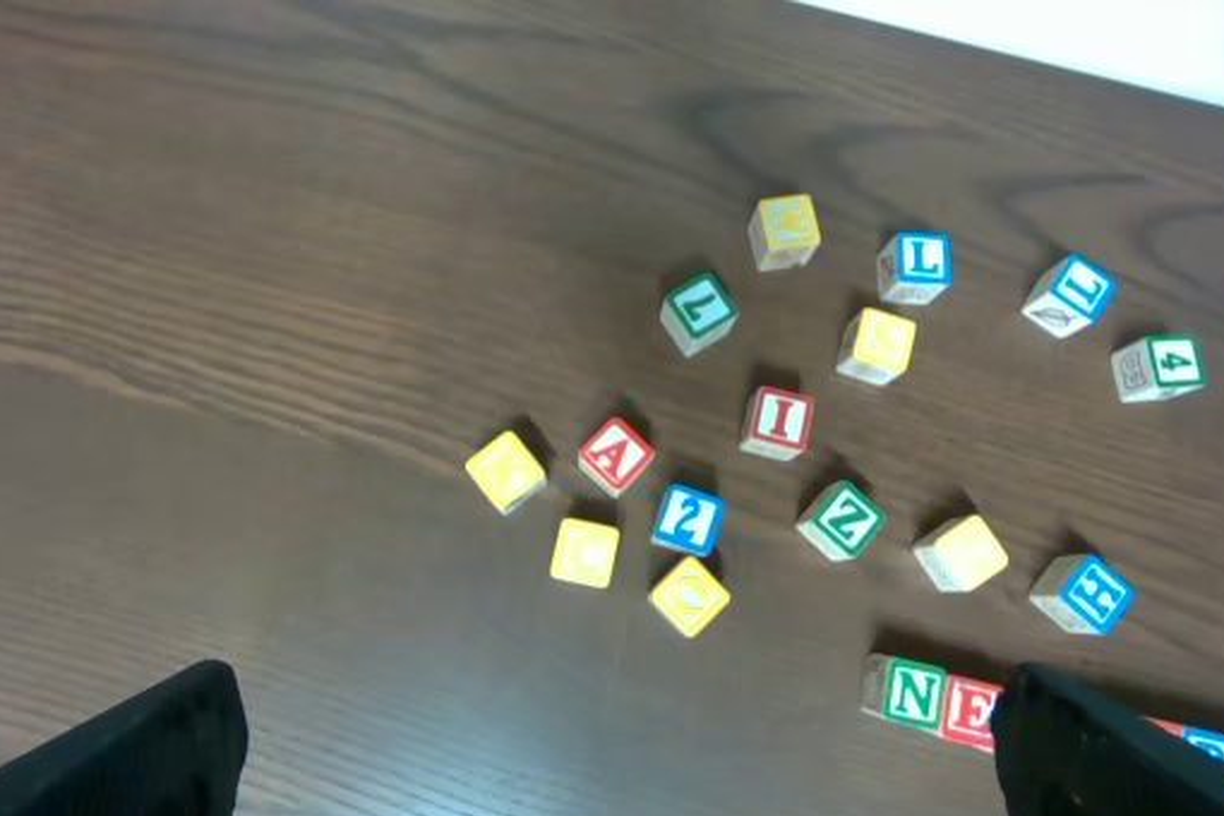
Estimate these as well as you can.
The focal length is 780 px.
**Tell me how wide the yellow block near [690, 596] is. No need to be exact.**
3 centimeters

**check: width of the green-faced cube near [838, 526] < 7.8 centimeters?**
Yep

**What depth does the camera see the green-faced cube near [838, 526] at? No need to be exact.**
40 centimeters

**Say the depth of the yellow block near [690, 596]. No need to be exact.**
39 centimeters

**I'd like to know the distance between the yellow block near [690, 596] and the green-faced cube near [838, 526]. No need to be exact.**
8 centimeters

